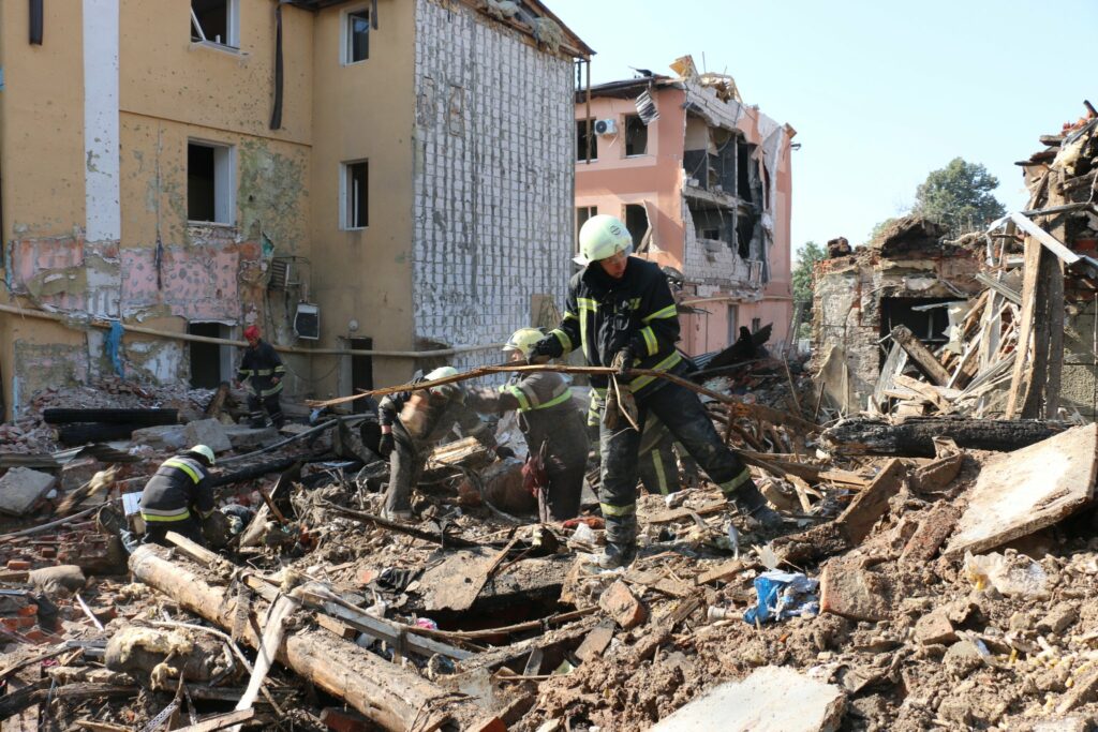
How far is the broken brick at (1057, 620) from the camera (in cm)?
353.3
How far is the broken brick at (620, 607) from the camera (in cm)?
446.1
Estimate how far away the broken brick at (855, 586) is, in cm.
400.8
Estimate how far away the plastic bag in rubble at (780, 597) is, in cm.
420.3
